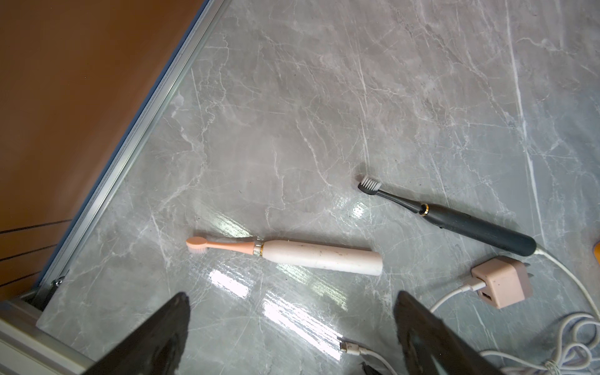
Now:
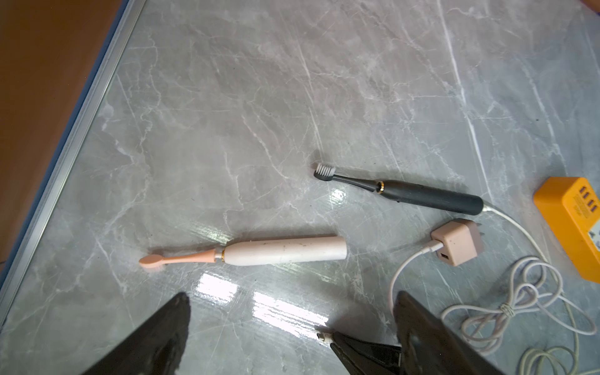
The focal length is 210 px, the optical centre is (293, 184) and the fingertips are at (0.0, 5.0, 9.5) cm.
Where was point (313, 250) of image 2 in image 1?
[348, 261]
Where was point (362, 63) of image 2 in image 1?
[420, 83]
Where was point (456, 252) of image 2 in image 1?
[500, 294]
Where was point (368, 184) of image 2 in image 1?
[412, 204]
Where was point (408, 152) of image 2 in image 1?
[457, 179]
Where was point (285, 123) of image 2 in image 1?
[335, 132]
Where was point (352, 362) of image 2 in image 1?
out of view
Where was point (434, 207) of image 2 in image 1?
[479, 239]
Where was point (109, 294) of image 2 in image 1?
[154, 265]
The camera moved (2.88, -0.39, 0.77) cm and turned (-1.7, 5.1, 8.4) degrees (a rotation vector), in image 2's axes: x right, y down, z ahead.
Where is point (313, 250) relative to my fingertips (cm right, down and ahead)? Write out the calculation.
Match in image 1: (348, 261)
Lens distortion: small
Corrected for the turn = (348, 261) rotated by (1.7, -5.1, -8.4) degrees = (338, 245)
Shift in x = 338 - 313 = 25 px
Pixels from centre = 338 - 293 = 45 px
Depth = (focal length × move right - pixels from centre × move ahead) / shift = (210 × 2.88 - 45 × 0.77) / 25 = (604.8 - 34.65) / 25 = 570.15 / 25 = 22.8 cm
Right of the camera ≈ 2.1 cm
Down from the camera ≈ 6.8 cm
Offset = (right, down, depth) - fingertips = (2.1, 6.8, 22.8) - (0.0, 5.0, 9.5) = (2.1, 1.8, 13.3) cm
Would the fingertips close on that exact spot? no
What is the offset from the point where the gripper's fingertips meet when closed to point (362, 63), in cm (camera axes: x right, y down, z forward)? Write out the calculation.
Match in image 1: (420, 83)
Lens distortion: small
Corrected for the turn = (420, 83) rotated by (1.7, -5.1, -8.4) degrees = (382, 64)
Shift in x = 382 - 362 = 20 px
Pixels from centre = 382 - 293 = 89 px
Depth = (focal length × move right - pixels from centre × move ahead) / shift = (210 × 2.88 - 89 × 0.77) / 20 = (604.8 - 68.53) / 20 = 536.27 / 20 = 26.8 cm
Right of the camera ≈ 8.8 cm
Down from the camera ≈ -14.4 cm
Offset = (right, down, depth) - fingertips = (8.8, -14.4, 26.8) - (0.0, 5.0, 9.5) = (8.8, -19.4, 17.3) cm
Would the fingertips close on that exact spot? no
